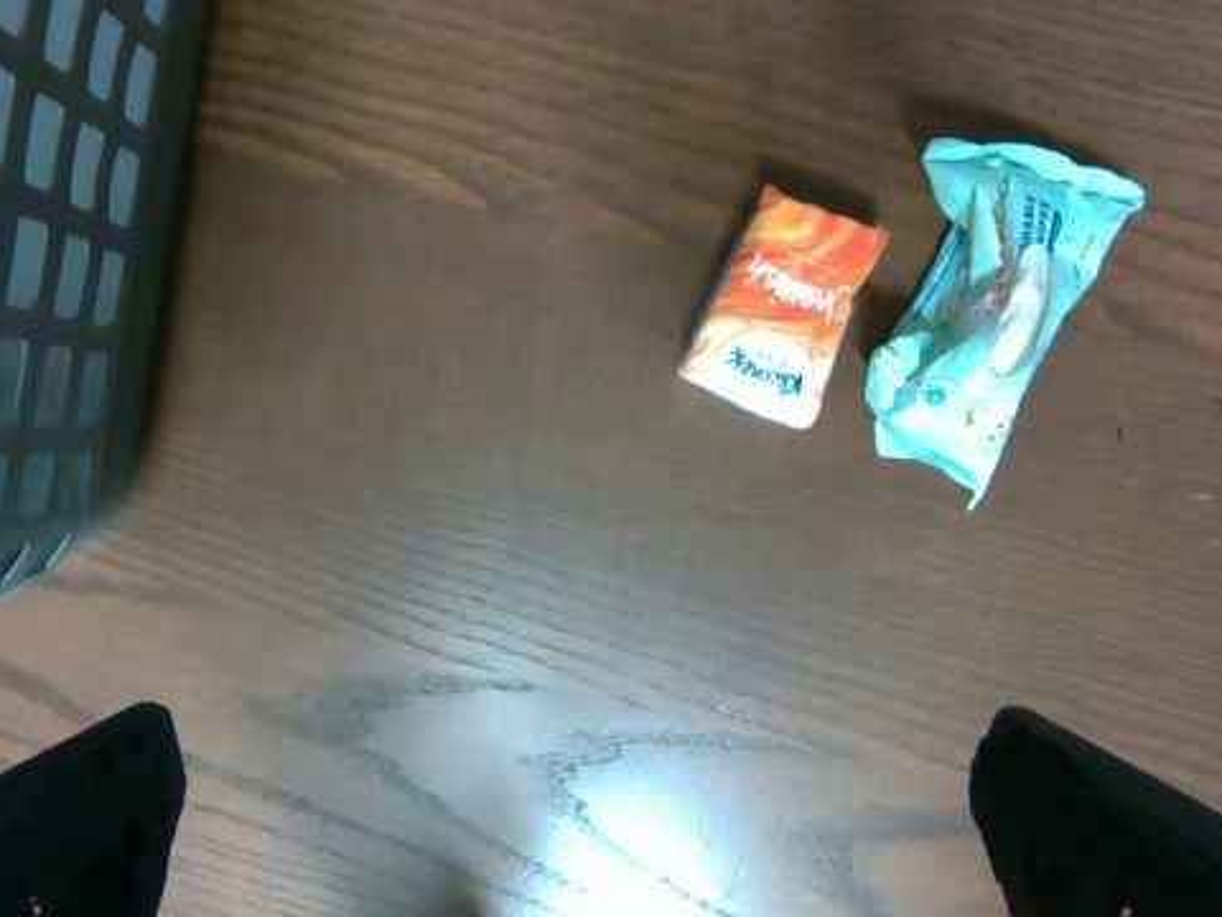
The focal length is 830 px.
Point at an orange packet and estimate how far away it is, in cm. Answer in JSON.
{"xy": [808, 253], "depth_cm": 28.4}
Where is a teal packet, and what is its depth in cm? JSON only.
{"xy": [1034, 207], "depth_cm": 26.9}
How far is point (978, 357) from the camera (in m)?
0.271
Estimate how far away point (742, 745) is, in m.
0.324
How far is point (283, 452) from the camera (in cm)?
33.9
